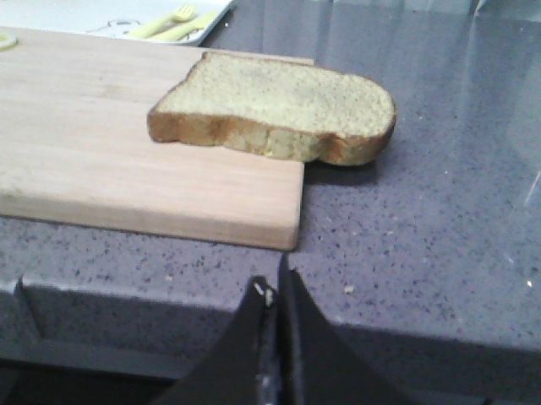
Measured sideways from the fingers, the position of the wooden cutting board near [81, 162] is 0.104 m to the left.
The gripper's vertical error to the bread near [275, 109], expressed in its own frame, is 0.029 m up.
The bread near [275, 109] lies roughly 0.163 m from the fingertips.
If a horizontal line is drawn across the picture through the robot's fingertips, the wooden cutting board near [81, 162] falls above it.
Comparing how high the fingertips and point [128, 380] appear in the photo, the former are higher.
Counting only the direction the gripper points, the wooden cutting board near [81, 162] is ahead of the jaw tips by 0.119 m.
